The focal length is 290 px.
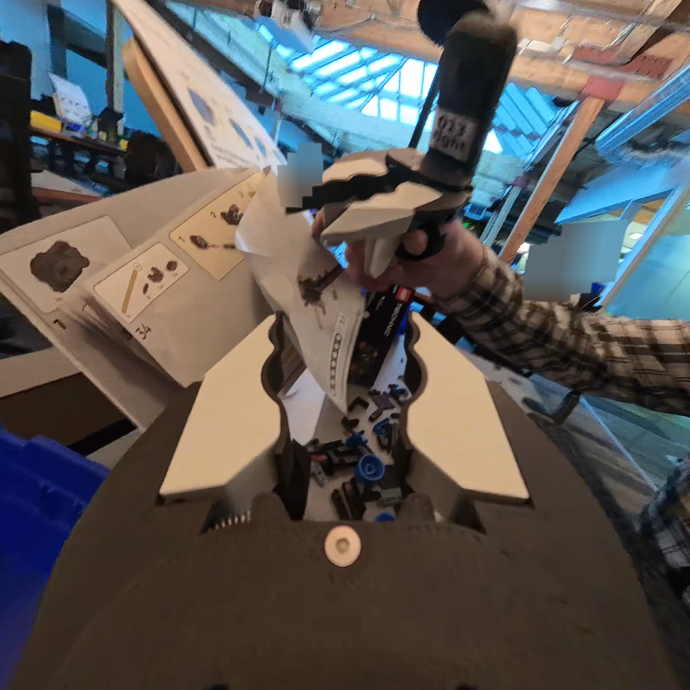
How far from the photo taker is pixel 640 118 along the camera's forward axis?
277.0 centimetres

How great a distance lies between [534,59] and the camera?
126.85 inches

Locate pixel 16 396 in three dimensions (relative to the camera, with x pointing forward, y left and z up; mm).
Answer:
(289, 328, -51)

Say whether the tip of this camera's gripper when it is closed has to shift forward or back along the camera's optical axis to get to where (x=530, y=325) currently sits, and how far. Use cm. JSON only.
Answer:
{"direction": "forward", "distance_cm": 21.0}

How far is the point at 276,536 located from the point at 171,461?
0.033 m

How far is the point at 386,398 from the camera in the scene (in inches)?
20.15

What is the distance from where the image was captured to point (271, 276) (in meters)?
0.173

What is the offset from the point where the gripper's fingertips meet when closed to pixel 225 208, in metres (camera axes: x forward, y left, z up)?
(0.039, 0.079, 0.075)

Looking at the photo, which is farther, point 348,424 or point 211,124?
point 348,424

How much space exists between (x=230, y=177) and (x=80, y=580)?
0.707 ft

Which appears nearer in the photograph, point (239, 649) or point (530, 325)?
point (239, 649)

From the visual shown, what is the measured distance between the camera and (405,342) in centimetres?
12.4

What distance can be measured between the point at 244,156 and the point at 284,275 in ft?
0.550

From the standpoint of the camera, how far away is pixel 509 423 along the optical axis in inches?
3.01

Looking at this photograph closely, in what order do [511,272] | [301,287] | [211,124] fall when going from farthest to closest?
[511,272] > [211,124] > [301,287]

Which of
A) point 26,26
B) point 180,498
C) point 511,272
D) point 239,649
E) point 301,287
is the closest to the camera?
point 239,649

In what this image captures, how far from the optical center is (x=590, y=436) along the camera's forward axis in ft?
8.172

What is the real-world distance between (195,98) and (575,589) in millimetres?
317

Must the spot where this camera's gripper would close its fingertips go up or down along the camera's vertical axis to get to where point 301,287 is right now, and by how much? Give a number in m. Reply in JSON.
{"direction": "up", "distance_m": 0.021}

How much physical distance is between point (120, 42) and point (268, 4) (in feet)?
10.641

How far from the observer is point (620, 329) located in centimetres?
39.9

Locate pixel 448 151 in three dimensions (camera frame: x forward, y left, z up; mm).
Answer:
(240, -86, 160)

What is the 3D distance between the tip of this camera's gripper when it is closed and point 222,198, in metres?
0.120

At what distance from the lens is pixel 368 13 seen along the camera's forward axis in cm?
364.1

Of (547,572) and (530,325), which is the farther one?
(530,325)

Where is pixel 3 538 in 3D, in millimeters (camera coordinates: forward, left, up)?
(184, 217, -123)

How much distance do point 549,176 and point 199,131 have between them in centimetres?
447.5
